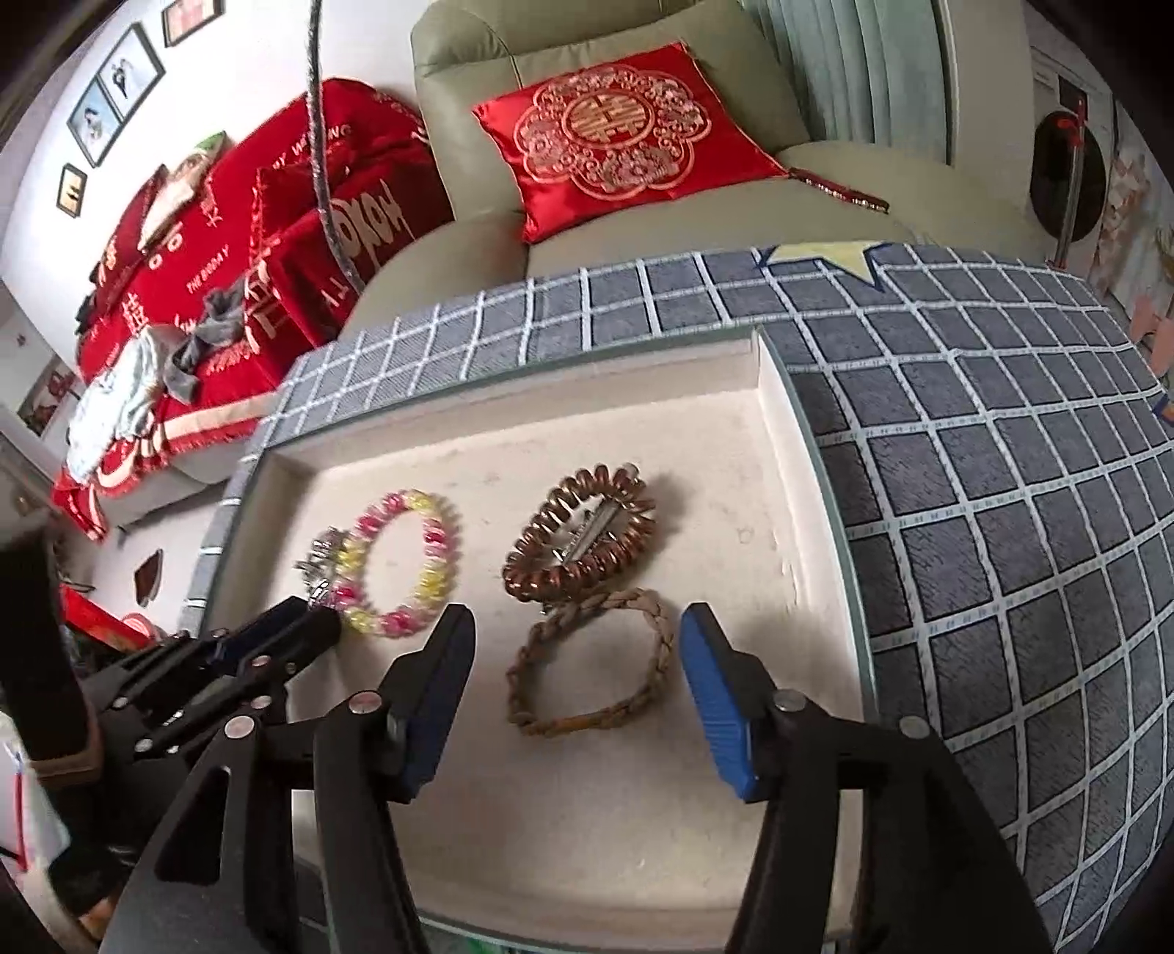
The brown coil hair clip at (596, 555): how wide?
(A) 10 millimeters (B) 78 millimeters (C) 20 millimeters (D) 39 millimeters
D
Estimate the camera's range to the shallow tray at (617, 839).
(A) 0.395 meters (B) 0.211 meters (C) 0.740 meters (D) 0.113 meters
D
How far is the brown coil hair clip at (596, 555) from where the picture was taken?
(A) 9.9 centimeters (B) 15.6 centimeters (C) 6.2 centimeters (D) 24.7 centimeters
B
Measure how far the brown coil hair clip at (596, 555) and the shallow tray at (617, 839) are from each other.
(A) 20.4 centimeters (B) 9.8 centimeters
B
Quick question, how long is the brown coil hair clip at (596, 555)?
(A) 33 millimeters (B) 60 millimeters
B
